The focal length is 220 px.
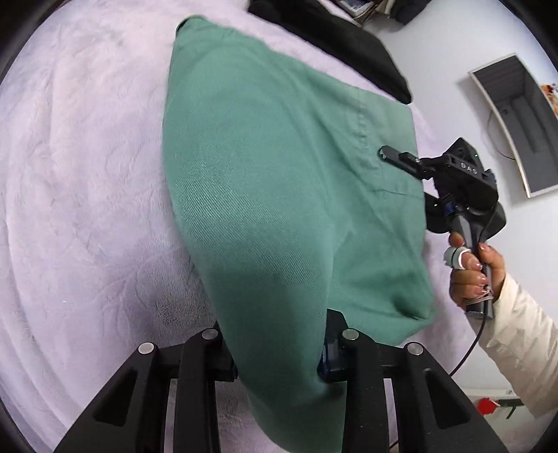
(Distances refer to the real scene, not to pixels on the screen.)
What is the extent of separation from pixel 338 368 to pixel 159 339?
109 millimetres

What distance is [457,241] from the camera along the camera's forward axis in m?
0.185

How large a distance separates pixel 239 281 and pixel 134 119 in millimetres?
159

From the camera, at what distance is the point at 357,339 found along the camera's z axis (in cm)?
7.5

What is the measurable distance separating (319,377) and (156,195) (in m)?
0.141

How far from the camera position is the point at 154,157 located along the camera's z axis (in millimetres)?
129

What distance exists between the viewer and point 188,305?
0.413 feet

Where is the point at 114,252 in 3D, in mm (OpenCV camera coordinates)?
(-106, 9, 107)

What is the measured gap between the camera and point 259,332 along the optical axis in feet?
0.238

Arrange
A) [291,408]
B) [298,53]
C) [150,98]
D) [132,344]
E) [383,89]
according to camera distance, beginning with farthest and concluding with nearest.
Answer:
[383,89]
[298,53]
[150,98]
[132,344]
[291,408]

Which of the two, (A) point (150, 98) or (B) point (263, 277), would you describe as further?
(A) point (150, 98)

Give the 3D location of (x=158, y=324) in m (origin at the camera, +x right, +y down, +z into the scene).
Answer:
(-0.077, 0.055, 0.113)

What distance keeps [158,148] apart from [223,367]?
0.148m

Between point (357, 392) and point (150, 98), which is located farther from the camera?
point (150, 98)

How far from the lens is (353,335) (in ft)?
0.254

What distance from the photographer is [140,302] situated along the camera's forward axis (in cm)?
11.0

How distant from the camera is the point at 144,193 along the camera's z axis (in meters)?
0.122
